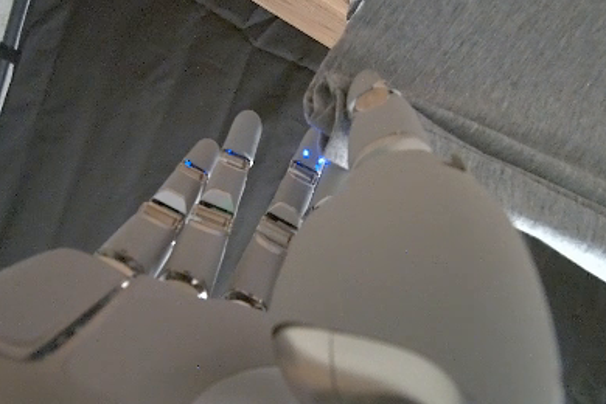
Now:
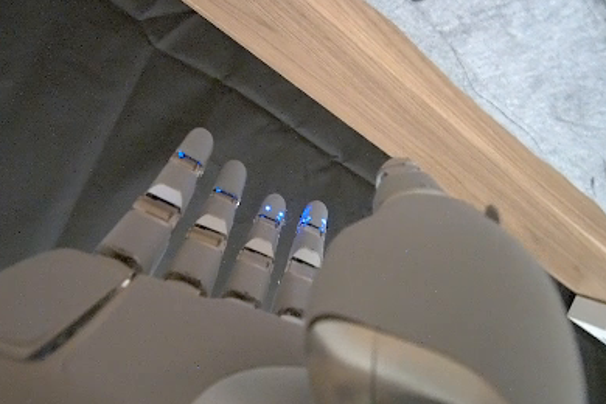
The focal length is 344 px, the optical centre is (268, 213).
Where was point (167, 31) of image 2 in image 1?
[260, 33]
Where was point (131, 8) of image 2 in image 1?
[238, 22]
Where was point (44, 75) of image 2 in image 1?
[190, 74]
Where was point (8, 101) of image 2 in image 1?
[172, 93]
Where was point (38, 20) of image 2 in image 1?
[184, 40]
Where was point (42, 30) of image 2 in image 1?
[187, 45]
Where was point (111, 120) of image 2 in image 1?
[229, 98]
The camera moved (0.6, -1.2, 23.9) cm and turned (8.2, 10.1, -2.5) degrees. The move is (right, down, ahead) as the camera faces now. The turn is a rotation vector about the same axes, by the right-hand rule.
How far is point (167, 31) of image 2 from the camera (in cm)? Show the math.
Match in image 1: (260, 33)
Lens distortion: small, but non-square pixels can throw off triangulation
Depth ≈ 41.1 cm
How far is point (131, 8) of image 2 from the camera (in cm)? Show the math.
Match in image 1: (238, 22)
Lens distortion: small, but non-square pixels can throw off triangulation
Depth ≈ 40.0 cm
